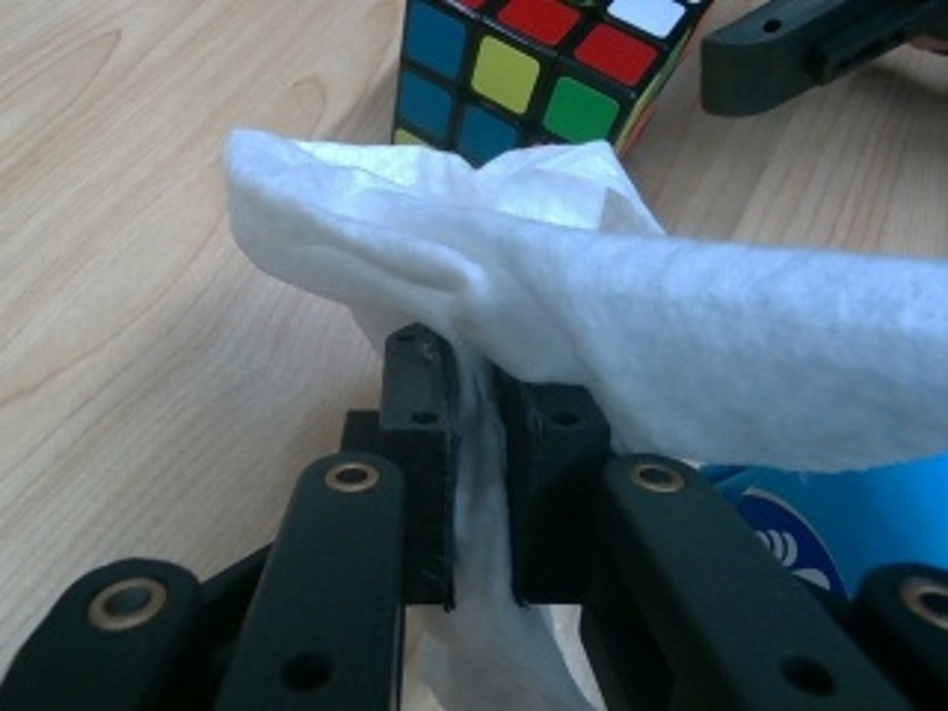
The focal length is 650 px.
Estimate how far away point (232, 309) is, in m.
0.16
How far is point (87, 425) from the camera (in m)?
0.14
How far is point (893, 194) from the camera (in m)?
0.20
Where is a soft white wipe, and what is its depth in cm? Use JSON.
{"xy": [795, 359], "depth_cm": 7.5}
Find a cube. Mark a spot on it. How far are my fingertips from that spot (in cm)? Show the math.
Where the fingertips would meet: at (460, 398), depth: about 11.4 cm
Cube: at (525, 72), depth: about 14.5 cm
Forward = object depth - fingertip depth = 14.5 - 11.4 = 3.1 cm
Right of the fingertips: about 1.7 cm
Down from the fingertips: about -7.1 cm
Straight-line distance = sqrt(forward^2 + right^2 + down^2) = sqrt(3.1^2 + 1.7^2 + (-7.1)^2) = 7.9 cm
